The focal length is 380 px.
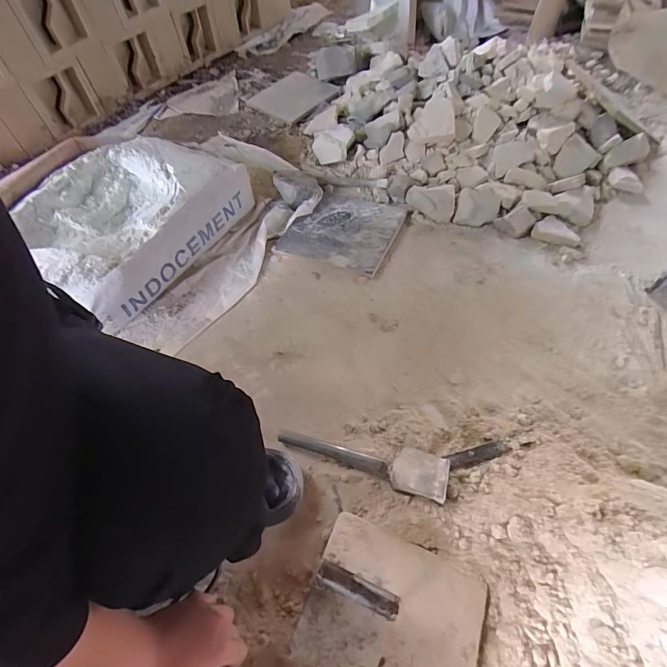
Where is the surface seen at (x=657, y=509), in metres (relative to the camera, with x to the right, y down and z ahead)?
(0.368, 0.200, 0.433)

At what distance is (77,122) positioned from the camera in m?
1.216

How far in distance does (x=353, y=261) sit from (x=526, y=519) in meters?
0.567

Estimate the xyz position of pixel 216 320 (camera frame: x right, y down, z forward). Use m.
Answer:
(-0.240, -0.027, 0.781)

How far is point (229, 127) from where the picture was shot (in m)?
1.194

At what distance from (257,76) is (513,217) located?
986mm

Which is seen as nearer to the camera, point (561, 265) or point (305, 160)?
point (561, 265)

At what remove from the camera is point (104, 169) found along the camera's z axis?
0.867 meters

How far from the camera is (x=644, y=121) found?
114.7cm

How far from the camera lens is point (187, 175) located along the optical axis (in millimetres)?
808

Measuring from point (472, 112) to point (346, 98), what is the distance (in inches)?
14.74

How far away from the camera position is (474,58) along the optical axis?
1116 millimetres

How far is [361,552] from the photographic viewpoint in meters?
0.508

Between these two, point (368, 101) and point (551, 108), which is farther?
point (368, 101)

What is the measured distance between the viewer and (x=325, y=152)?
1049 millimetres

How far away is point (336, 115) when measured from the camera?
1.159 metres

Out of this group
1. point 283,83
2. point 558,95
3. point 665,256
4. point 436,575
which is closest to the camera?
point 436,575

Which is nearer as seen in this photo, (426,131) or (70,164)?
(70,164)

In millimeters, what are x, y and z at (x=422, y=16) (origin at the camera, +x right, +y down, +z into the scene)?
(391, -1387, 1675)

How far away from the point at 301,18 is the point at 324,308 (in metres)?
1.564

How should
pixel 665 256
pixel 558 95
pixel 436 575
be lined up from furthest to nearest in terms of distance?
1. pixel 558 95
2. pixel 665 256
3. pixel 436 575

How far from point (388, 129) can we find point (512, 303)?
587 millimetres

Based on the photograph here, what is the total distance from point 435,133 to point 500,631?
1.037m
